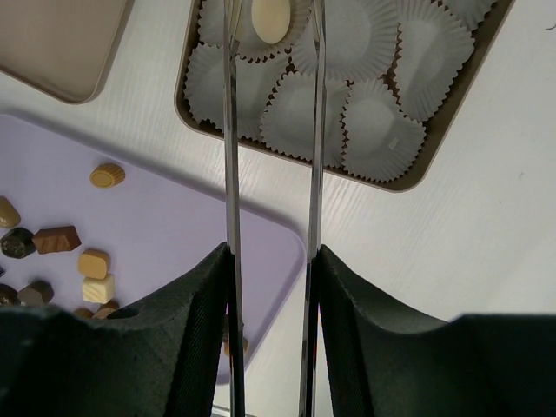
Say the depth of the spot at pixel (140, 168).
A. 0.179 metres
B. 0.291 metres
B
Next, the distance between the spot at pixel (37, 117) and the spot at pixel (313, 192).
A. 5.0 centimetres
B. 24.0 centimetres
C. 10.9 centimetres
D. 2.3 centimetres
B
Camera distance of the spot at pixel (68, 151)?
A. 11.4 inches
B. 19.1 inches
A
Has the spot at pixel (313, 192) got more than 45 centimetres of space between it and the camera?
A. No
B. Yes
A
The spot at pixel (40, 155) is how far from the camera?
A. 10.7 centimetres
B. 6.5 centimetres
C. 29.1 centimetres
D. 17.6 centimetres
C
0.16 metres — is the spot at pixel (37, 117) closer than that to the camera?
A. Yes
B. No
B
